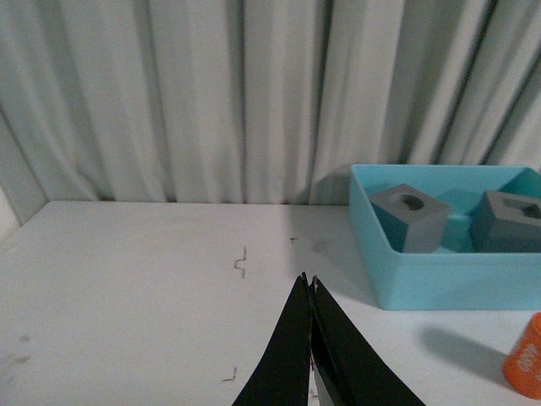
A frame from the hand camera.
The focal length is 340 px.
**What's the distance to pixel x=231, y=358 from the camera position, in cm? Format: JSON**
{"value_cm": 38.2}

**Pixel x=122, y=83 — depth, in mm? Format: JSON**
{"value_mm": 505}

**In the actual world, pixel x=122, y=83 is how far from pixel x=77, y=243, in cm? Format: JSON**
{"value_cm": 26.7}

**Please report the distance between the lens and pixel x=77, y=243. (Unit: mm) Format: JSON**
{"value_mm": 551}

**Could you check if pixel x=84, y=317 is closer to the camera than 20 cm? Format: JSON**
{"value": false}

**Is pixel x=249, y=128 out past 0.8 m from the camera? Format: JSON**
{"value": false}

